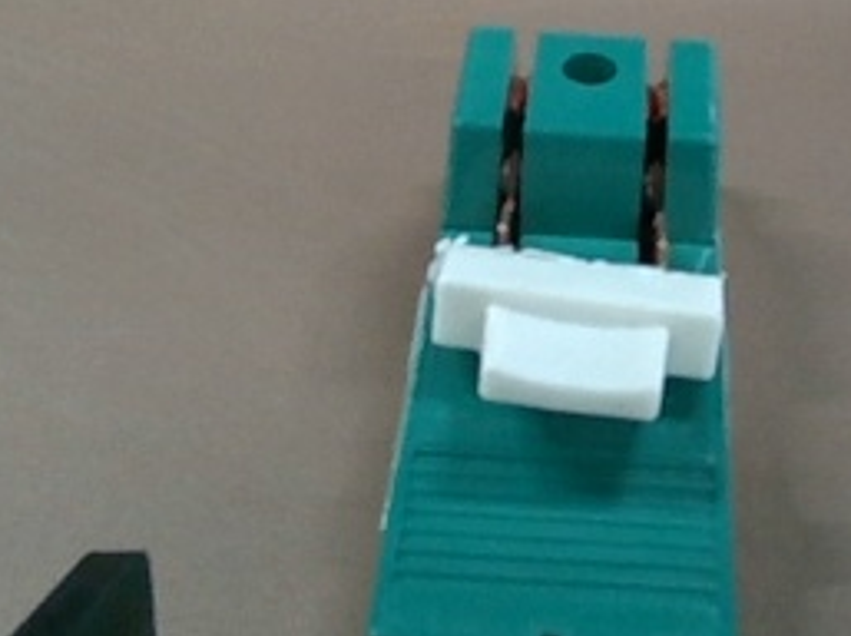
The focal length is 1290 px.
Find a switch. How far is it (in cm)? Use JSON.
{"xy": [564, 498], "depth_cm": 15.8}
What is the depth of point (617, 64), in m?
0.20
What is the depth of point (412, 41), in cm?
28.9
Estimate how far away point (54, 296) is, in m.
0.22
